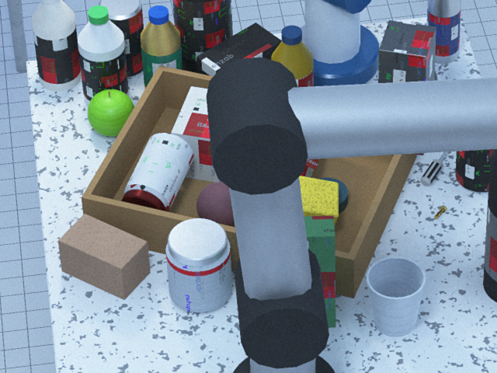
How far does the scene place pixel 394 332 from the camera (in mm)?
3006

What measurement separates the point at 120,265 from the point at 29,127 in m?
1.682

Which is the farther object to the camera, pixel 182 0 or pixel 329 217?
pixel 182 0

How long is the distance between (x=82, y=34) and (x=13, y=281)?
1151 mm

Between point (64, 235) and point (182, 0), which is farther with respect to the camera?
point (182, 0)

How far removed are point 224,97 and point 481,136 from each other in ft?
1.001

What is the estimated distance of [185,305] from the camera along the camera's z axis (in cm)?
304.8

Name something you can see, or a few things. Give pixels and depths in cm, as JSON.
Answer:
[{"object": "screwdriver", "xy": [432, 171], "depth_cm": 322.6}, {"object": "jar", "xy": [159, 172], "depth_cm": 313.3}]

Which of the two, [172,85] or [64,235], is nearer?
[64,235]

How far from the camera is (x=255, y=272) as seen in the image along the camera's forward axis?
2.718m

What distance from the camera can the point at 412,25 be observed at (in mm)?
3197

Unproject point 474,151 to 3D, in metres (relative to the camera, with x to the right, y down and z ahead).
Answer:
(0.320, -0.050, 3.157)

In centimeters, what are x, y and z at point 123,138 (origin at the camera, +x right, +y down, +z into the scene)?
(-17.9, -6.9, 321.4)

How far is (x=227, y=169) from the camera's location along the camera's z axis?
8.410 ft

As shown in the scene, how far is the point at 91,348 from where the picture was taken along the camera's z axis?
3017 millimetres

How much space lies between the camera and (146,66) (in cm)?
334.8

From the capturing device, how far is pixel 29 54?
15.942 ft

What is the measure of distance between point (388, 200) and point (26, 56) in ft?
5.898
